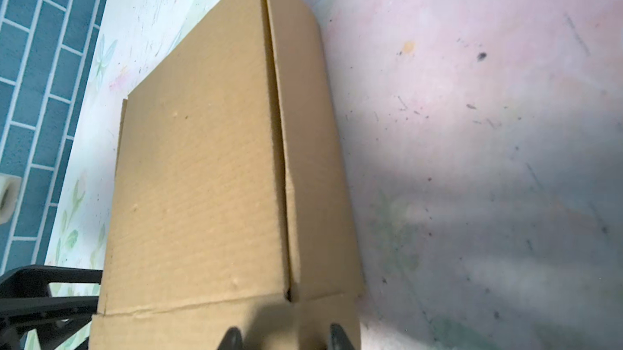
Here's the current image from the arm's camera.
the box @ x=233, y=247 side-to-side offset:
left by 1.6 centimetres
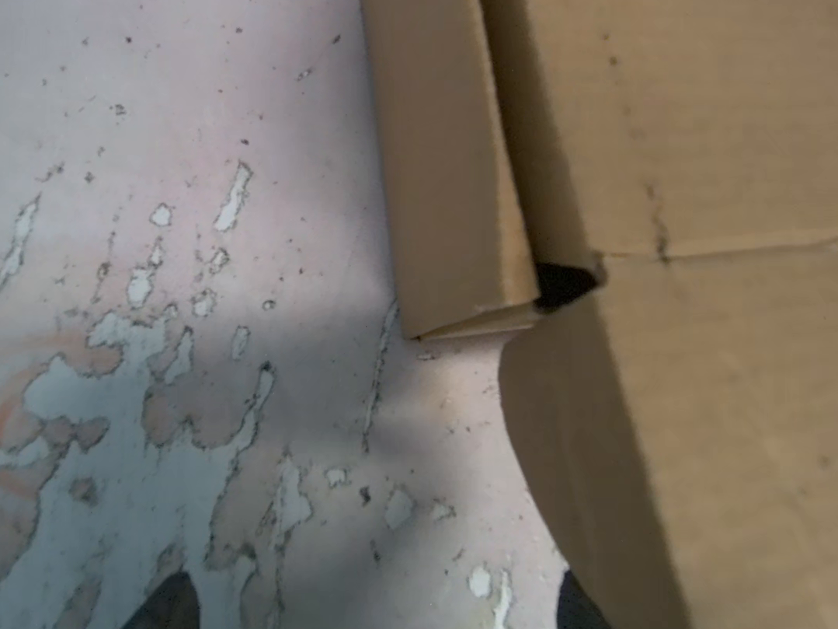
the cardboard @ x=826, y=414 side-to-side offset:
right by 6.8 centimetres
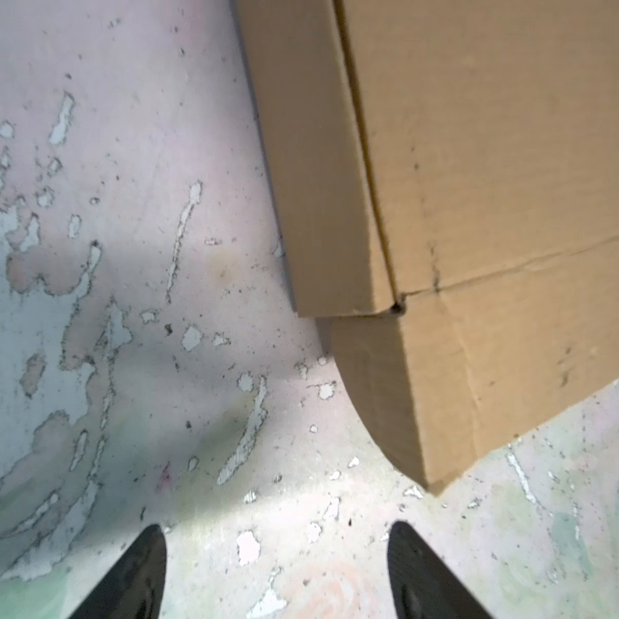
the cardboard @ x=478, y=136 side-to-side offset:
right by 5.6 centimetres
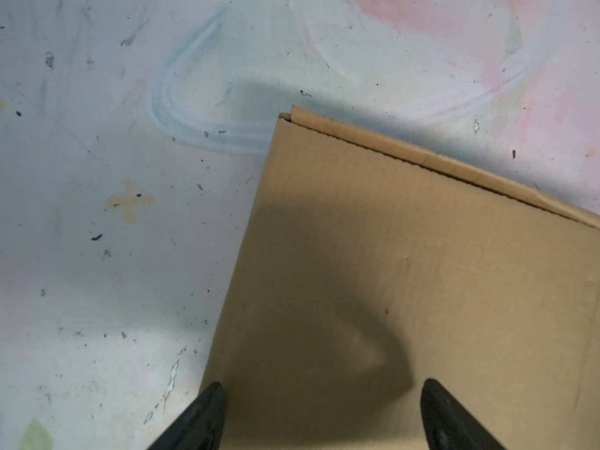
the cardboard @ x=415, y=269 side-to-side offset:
right by 4.1 centimetres
